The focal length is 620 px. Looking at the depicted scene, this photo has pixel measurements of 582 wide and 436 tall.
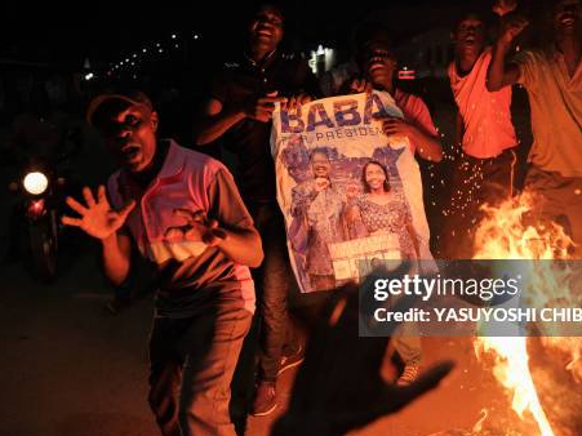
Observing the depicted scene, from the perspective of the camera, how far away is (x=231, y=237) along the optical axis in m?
2.74

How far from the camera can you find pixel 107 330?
16.9 feet

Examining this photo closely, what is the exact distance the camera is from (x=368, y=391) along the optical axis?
3993 mm

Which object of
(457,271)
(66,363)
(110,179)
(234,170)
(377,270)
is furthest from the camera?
(234,170)

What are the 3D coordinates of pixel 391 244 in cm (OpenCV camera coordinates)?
(62, 16, 385)

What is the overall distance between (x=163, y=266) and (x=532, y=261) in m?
2.88

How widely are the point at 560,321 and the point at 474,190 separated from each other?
4.05 ft

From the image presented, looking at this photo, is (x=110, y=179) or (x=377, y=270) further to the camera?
(x=377, y=270)

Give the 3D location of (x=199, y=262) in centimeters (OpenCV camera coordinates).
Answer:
(-43, 21, 289)

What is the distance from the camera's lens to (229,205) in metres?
2.87

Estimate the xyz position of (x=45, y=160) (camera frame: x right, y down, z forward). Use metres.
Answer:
(-2.62, -0.61, 6.62)

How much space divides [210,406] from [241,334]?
0.38 m

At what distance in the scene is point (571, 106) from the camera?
4.27m

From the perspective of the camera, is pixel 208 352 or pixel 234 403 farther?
pixel 234 403

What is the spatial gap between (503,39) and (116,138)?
2.73 metres

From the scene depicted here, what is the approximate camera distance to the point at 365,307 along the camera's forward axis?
4.72 metres

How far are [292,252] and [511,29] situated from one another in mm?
2104

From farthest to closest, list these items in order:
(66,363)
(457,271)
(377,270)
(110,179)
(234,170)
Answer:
(234,170) > (457,271) > (66,363) > (377,270) > (110,179)

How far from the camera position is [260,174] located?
385 cm

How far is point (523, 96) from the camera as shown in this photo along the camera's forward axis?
21929 millimetres

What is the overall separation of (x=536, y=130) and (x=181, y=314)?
2955 mm

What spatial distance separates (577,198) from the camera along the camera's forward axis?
4353 millimetres

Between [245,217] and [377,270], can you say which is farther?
[377,270]
